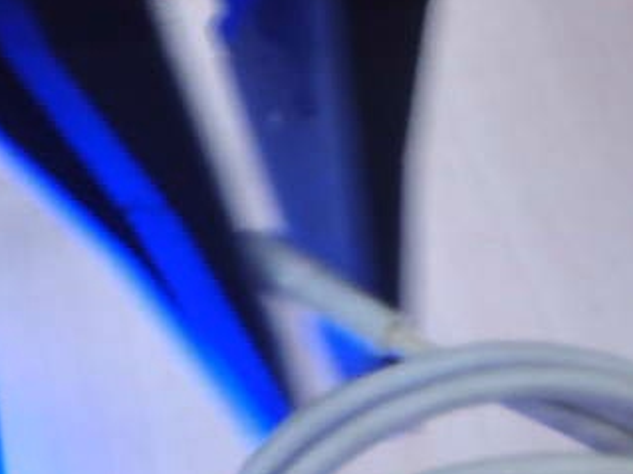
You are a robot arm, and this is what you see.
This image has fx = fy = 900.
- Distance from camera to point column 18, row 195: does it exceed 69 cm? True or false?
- false
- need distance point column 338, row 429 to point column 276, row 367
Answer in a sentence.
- Point column 338, row 429 and point column 276, row 367 are 2.6 cm apart.
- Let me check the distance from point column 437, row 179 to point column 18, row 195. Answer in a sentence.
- Taking depth into account, point column 437, row 179 and point column 18, row 195 are 17.8 cm apart.
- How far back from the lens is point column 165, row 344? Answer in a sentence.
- The z-distance from the camera to point column 165, row 344 is 35.6 cm.
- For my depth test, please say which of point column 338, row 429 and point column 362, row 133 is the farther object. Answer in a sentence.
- In this photo, of point column 338, row 429 and point column 362, row 133, the more distant one is point column 362, row 133.
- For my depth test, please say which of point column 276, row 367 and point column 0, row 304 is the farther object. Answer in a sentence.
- Between point column 0, row 304 and point column 276, row 367, the one that lies farther from the camera is point column 0, row 304.
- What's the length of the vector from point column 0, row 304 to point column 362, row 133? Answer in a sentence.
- The segment joining point column 0, row 304 and point column 362, row 133 has a length of 28.0 cm.
